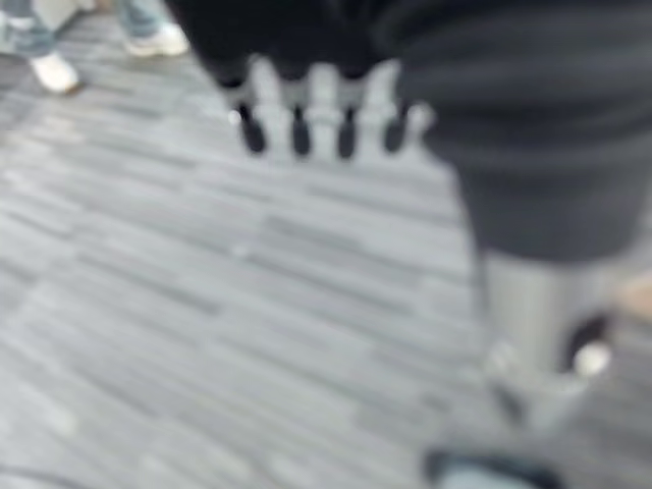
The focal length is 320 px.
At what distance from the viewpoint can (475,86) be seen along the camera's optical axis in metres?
0.082

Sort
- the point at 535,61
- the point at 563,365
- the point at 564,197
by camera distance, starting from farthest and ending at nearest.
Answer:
the point at 563,365, the point at 564,197, the point at 535,61

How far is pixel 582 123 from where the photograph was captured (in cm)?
8.2

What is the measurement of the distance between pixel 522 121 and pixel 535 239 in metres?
0.047

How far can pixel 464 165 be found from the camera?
103mm

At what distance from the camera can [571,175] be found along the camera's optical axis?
0.091 metres

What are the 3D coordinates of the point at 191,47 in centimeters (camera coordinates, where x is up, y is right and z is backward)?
(6.1, -4.0, -9.0)

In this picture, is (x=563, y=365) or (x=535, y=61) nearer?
(x=535, y=61)

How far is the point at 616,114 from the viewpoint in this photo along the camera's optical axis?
80mm

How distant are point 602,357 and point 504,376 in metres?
0.045

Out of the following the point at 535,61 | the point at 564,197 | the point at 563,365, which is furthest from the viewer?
the point at 563,365

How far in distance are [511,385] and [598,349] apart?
4.8 centimetres

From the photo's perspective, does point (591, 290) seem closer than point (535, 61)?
No

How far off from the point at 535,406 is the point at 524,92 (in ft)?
0.563

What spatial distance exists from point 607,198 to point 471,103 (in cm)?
5.3

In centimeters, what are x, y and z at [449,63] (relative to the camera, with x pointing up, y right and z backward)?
(5.2, 3.0, -8.3)

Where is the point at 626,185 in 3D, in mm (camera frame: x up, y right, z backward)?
(23, 88, -95)

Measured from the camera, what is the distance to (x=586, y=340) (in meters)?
0.141

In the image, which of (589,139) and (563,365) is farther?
(563,365)

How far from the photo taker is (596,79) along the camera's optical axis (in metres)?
0.073

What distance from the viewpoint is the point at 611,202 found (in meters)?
0.099

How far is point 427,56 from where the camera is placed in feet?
0.281
